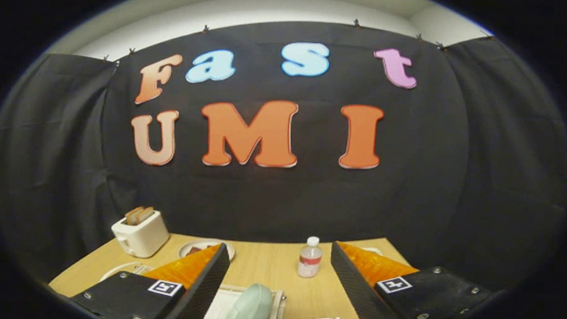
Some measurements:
> what kind of marking is on the black parts of the gripper fingers?
each one has a small black and white square marker that looks like a fiducial tag.
> what does the robot or gripper seem to be up to here?
it seems to be reaching over a table of kitchen-type items with its jaws open, but the exact task isn't clear.
> Distance from the surface at <179, 241> to the white toaster @ <141, 234> in mm? Number only.
199
> From the camera, how far is the surface at <361, 261> in mm? Number only.
95
> can you give me a short alt text for this photo?
a wide-angle view from a gripper with orange fingers over a wooden table, facing a black curtain with big colorful letters on it.
> Tell me the distance from the viewpoint to the white toaster @ <141, 234>. I need it in mm. Number only.
372
